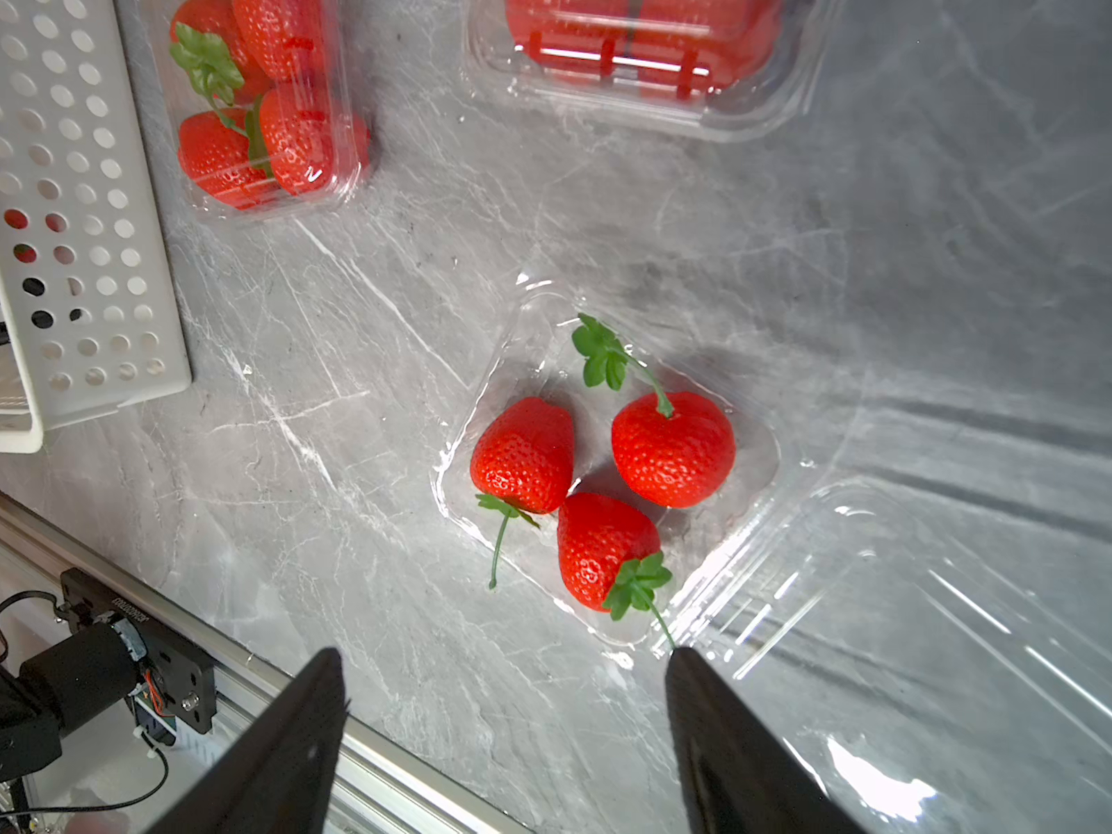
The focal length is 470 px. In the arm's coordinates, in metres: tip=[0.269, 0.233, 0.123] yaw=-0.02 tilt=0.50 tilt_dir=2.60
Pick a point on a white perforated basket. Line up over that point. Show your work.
White perforated basket: at (12, 71)
Where the gripper would land: (612, 503)
Offset right in the picture ≈ -0.280 m
Offset up in the picture ≈ 0.163 m
Picture right, in the arm's axes = (cos(yaw), sin(yaw)) = (cos(-0.02), sin(-0.02)) = (1.000, -0.020)
Picture up, in the arm's axes = (-sin(yaw), cos(yaw)) = (0.020, 1.000)
Move = offset right × picture right + offset up × picture up = -0.280 × (1.000, -0.020) + 0.163 × (0.020, 1.000) = (-0.277, 0.169) m
New position = tip + move = (0.269, 0.233) + (-0.277, 0.169) = (-0.008, 0.402) m
Length of the move = √((-0.277)² + 0.169²) = 0.324 m
Lined up to begin with (within 0.02 m)? 0.324 ≥ 0.02, so no
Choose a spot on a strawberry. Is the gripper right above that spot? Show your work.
Strawberry: at (522, 467)
Where the gripper would land: (612, 503)
Offset right in the picture ≈ -0.031 m
Offset up in the picture ≈ 0.011 m
Picture right, in the arm's axes = (cos(yaw), sin(yaw)) = (cos(-0.02), sin(-0.02)) = (1.000, -0.020)
Picture up, in the arm's axes = (-sin(yaw), cos(yaw)) = (0.020, 1.000)
Move = offset right × picture right + offset up × picture up = -0.031 × (1.000, -0.020) + 0.011 × (0.020, 1.000) = (-0.031, 0.012) m
New position = tip + move = (0.269, 0.233) + (-0.031, 0.012) = (0.238, 0.245) m
Length of the move = √((-0.031)² + 0.012²) = 0.033 m
Lined up (within 0.02 m)? 0.033 ≥ 0.02, so no
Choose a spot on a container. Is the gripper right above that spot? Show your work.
Container: at (698, 67)
Where the gripper would land: (612, 503)
Offset right in the picture ≈ 0.019 m
Offset up in the picture ≈ 0.125 m
Picture right, in the arm's axes = (cos(yaw), sin(yaw)) = (cos(-0.02), sin(-0.02)) = (1.000, -0.020)
Picture up, in the arm's axes = (-sin(yaw), cos(yaw)) = (0.020, 1.000)
Move = offset right × picture right + offset up × picture up = 0.019 × (1.000, -0.020) + 0.125 × (0.020, 1.000) = (0.021, 0.125) m
New position = tip + move = (0.269, 0.233) + (0.021, 0.125) = (0.290, 0.358) m
Length of the move = √(0.021² + 0.125²) = 0.127 m
Lined up (within 0.02 m)? 0.127 ≥ 0.02, so no
